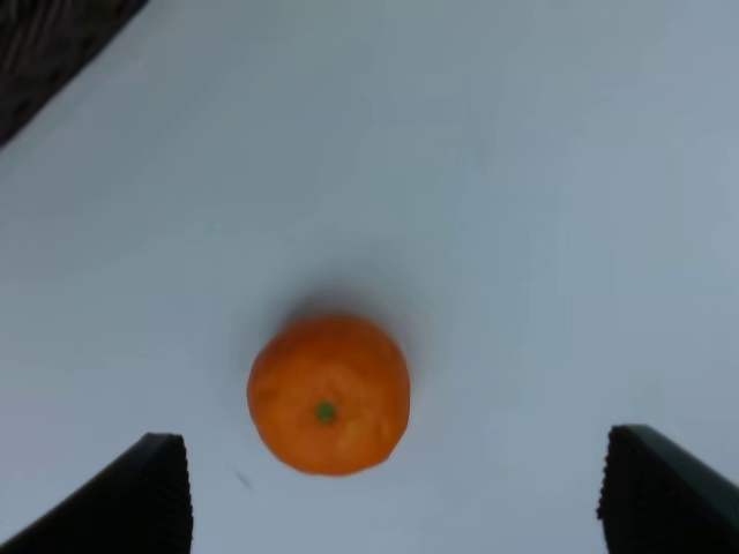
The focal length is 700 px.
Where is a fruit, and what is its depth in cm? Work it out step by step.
Location: (329, 383)
Edge pixels: (247, 395), (409, 395)
Apparent size = 409 - 247 = 162 px
Real size ≈ 6.8 cm
Distance from the camera = focal length · real size / apparent size = 700 · 6.8 / 162 = 29.4 cm
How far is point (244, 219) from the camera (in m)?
0.329
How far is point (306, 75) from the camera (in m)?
0.314
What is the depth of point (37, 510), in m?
0.373
